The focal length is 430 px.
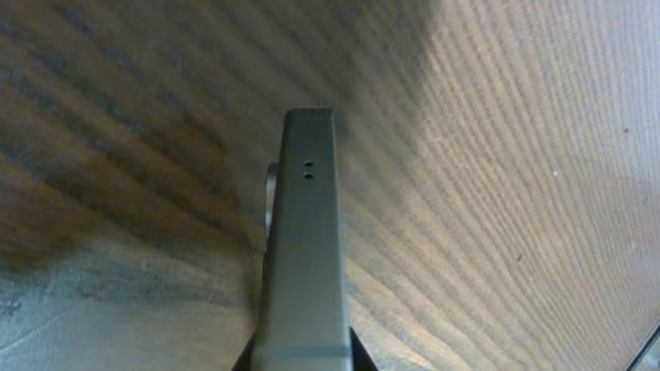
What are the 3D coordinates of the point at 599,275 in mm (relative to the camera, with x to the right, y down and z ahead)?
(164, 55, 262)

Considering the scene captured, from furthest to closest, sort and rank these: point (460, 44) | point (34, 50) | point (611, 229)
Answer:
point (611, 229) > point (460, 44) > point (34, 50)

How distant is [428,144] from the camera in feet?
0.419

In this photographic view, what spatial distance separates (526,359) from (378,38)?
0.752ft

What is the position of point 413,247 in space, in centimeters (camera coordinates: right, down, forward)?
(2.8, 2.1, 14.4)

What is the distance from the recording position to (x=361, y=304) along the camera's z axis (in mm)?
141

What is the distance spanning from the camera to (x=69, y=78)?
0.233 ft

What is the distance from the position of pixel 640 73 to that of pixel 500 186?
0.087m

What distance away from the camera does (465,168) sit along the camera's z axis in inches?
5.60

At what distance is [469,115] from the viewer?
0.133 metres

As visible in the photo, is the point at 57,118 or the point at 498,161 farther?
the point at 498,161

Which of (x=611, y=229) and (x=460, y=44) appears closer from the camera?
(x=460, y=44)

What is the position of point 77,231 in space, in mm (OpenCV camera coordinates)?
(-49, 9, 81)

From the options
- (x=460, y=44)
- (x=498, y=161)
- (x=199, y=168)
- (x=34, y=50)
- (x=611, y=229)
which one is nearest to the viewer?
(x=34, y=50)

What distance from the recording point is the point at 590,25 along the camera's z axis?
0.149 m

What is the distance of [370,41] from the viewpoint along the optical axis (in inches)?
4.00

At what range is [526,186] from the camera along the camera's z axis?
16.9 centimetres

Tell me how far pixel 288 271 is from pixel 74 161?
0.051 meters

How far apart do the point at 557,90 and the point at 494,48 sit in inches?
1.71

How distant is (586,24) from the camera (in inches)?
5.81

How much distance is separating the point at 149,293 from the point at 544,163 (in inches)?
5.85

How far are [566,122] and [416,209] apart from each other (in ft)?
0.252

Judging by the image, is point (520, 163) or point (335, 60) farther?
point (520, 163)
